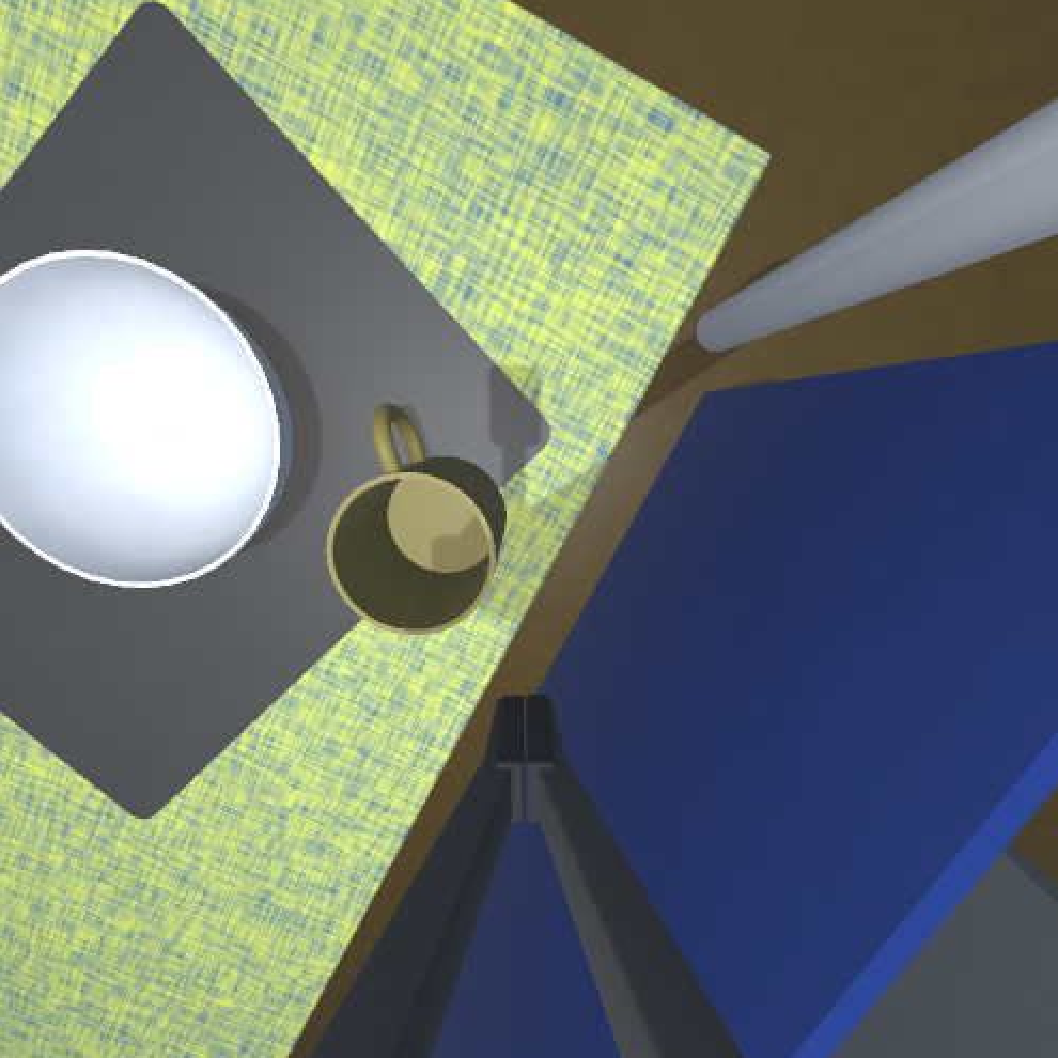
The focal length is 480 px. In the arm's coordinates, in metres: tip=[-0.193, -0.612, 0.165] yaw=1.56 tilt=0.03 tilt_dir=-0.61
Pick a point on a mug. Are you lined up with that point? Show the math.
Mug: at (415, 537)
Spot straight below the gripper: (529, 547)
Error right in the picture ≈ -0.080 m
Error up in the picture ≈ 0.009 m
Picture right, in the arm's axes = (cos(yaw), sin(yaw)) = (cos(1.56), sin(1.56)) = (0.011, 1.000)
Picture up, in the arm's axes = (-sin(yaw), cos(yaw)) = (-1.000, 0.011)
Move = error right × picture right + error up × picture up = -0.080 × (0.011, 1.000) + 0.009 × (-1.000, 0.011) = (-0.010, -0.080) m
New position = tip + move = (-0.193, -0.612) + (-0.010, -0.080) = (-0.203, -0.692) m
Length of the move = √((-0.010)² + (-0.080)²) = 0.081 m
Lined up (within 0.02 m)? 0.081 ≥ 0.02, so no
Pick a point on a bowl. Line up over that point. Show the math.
Bowl: at (116, 417)
Spot straight below the gripper: (529, 547)
Error right in the picture ≈ -0.275 m
Error up in the picture ≈ 0.090 m
Picture right, in the arm's axes = (cos(yaw), sin(yaw)) = (cos(1.56), sin(1.56)) = (0.011, 1.000)
Picture up, in the arm's axes = (-sin(yaw), cos(yaw)) = (-1.000, 0.011)
Move = error right × picture right + error up × picture up = -0.275 × (0.011, 1.000) + 0.090 × (-1.000, 0.011) = (-0.093, -0.274) m
New position = tip + move = (-0.193, -0.612) + (-0.093, -0.274) = (-0.286, -0.886) m
Length of the move = √((-0.093)² + (-0.274)²) = 0.289 m
Lined up before moving (within 0.02 m)? 0.289 ≥ 0.02, so no
